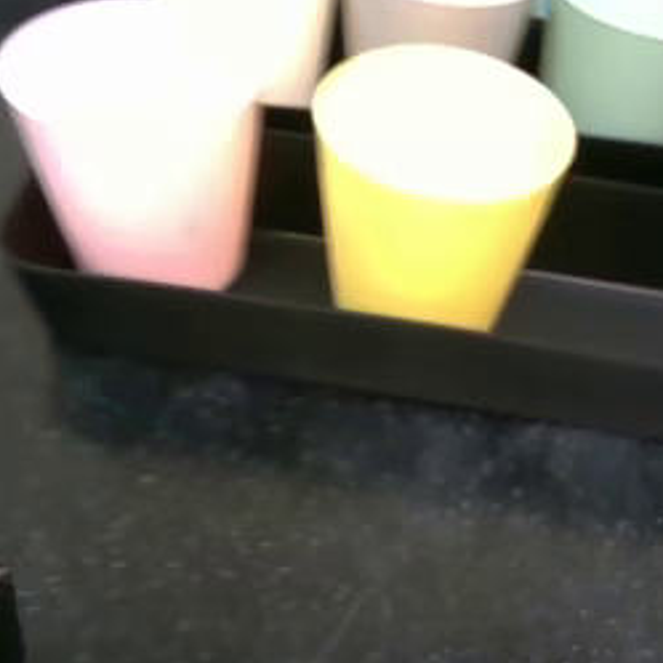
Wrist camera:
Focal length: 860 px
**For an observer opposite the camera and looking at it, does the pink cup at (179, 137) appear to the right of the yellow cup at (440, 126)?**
yes

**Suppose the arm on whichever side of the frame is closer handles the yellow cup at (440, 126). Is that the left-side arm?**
no

